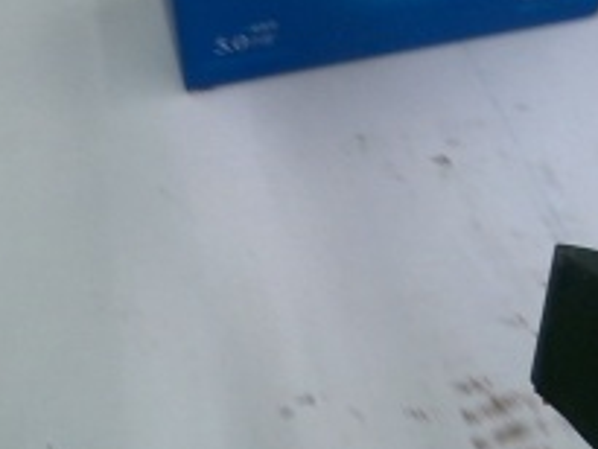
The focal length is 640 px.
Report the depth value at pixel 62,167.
approximately 33 centimeters

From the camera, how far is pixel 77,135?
approximately 34 centimeters

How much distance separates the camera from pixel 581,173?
approximately 34 centimeters

